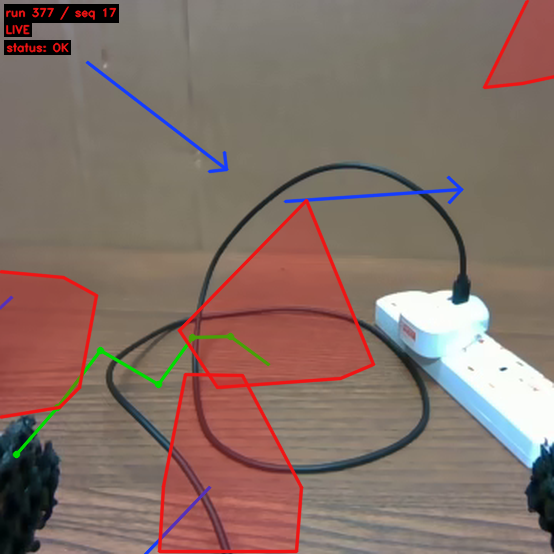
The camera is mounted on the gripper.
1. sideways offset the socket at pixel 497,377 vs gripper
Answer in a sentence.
The left-right offset of the socket at pixel 497,377 with respect to the end effector is 14.1 centimetres to the right.
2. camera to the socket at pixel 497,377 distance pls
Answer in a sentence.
Measured from the camera, the socket at pixel 497,377 is 37.2 centimetres away.
